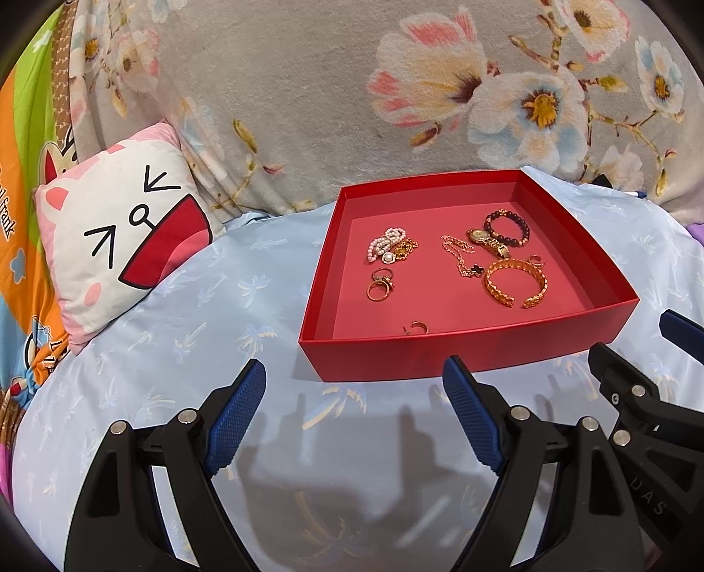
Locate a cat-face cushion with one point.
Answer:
(119, 238)

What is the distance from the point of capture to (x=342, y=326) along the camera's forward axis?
22.1 cm

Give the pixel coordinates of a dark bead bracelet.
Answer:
(507,225)

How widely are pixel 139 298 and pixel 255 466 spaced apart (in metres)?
0.36

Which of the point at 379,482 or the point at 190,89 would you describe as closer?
the point at 379,482

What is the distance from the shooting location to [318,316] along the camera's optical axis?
0.19 metres

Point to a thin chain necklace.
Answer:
[460,255]

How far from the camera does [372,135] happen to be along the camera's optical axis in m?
0.37

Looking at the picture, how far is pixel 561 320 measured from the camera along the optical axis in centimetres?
12.2

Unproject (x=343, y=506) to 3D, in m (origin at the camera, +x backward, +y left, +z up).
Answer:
(-0.108, 0.005, -0.117)

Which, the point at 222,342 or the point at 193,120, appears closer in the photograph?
the point at 222,342

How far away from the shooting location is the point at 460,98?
0.976 feet

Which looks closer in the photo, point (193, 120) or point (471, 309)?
point (471, 309)

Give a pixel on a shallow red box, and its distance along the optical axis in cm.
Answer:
[467, 352], 14.5 cm

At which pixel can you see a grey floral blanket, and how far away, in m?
(352, 88), 0.314 m

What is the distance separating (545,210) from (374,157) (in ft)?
0.88

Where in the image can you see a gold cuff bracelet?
(516,282)

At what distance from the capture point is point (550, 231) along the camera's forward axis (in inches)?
9.28

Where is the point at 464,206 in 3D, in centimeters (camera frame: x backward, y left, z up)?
(-32.4, -14.8, 10.4)

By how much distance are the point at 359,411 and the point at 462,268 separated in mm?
161

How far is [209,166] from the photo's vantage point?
43.9 cm

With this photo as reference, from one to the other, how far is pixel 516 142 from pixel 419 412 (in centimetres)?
40.9

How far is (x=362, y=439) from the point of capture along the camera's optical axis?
0.467ft
